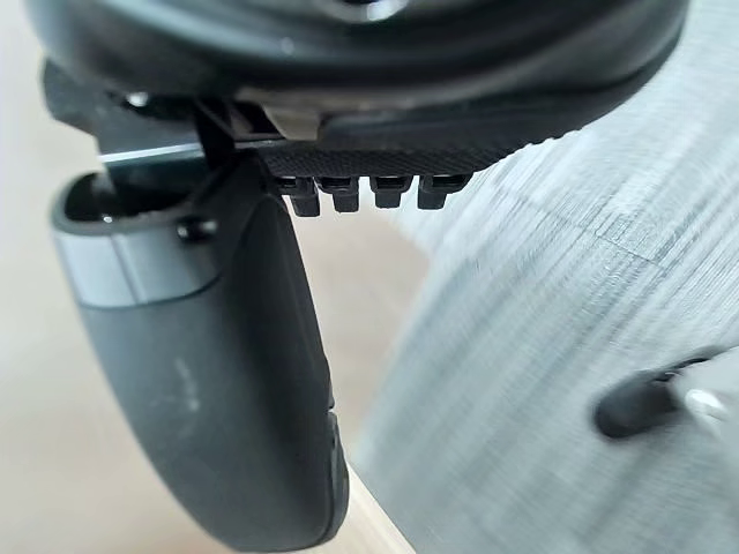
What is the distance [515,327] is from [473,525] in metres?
0.328

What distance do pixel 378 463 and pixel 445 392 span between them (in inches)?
7.69

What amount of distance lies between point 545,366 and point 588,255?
189 mm

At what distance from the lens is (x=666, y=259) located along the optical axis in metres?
0.506

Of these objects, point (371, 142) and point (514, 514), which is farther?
point (514, 514)

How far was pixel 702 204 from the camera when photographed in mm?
497

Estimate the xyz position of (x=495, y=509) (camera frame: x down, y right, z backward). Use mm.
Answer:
(365, 191, -555)

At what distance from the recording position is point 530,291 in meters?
0.595

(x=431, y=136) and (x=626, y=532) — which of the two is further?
(x=626, y=532)

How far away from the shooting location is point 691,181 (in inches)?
20.08

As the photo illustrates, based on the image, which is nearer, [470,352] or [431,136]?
[431,136]

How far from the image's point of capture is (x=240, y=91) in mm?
47

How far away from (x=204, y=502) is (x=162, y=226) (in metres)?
0.049

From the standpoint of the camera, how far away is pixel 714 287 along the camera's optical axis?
47.1cm

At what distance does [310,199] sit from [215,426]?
0.076m

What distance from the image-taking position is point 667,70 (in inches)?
21.96

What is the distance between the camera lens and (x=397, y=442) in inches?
26.15

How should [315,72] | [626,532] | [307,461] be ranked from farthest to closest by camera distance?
[626,532], [307,461], [315,72]

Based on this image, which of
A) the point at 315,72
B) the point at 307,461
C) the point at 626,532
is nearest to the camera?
the point at 315,72

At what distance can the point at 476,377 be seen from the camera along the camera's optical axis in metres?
0.613

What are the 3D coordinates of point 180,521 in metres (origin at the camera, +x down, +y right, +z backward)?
(0.246, -0.197, -0.356)

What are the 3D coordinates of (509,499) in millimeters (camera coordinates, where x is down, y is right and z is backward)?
(344, 211, -548)

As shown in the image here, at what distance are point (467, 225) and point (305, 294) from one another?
0.652 metres
